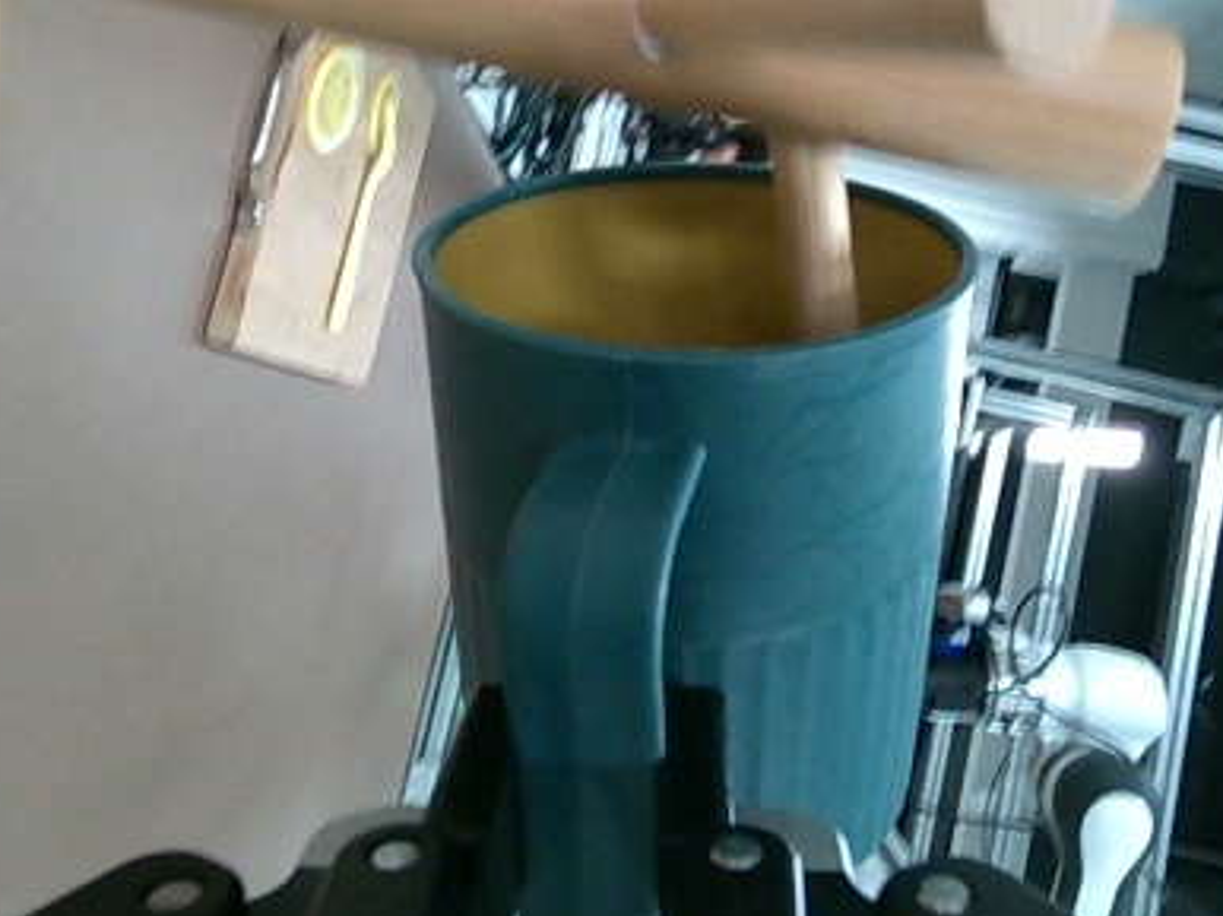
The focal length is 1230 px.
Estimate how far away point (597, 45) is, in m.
0.153
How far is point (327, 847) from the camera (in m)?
0.121
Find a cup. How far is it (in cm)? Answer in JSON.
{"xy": [698, 496], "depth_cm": 14.6}
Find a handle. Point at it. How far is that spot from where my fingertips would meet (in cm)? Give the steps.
Where the fingertips would meet: pixel (591, 753), depth ~ 16.4 cm
Handle: pixel (606, 505), depth ~ 13.4 cm
Ahead = object depth - fingertip depth = 13.4 - 16.4 = -3.0 cm
Right of the fingertips ~ 0.4 cm
Down from the fingertips ~ -3.9 cm
Straight-line distance = sqrt(ahead**2 + right**2 + down**2) = sqrt((-3.0)**2 + 0.4**2 + (-3.9)**2) = 4.9 cm
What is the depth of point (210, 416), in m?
0.689
